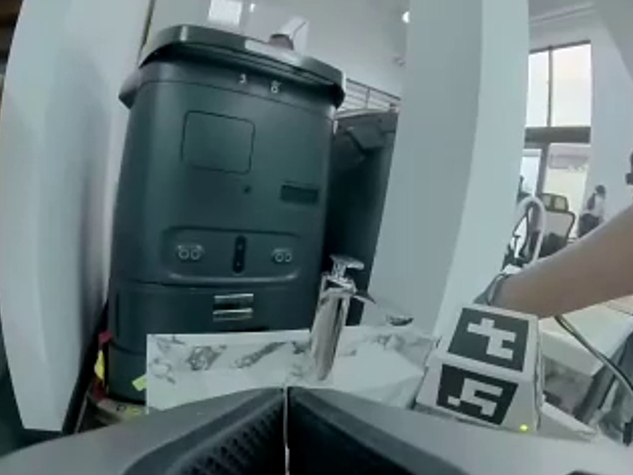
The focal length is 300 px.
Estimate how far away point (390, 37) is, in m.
4.630
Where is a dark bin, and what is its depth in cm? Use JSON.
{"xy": [228, 204], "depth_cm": 70.2}
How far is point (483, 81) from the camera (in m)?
0.524
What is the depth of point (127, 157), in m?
0.655
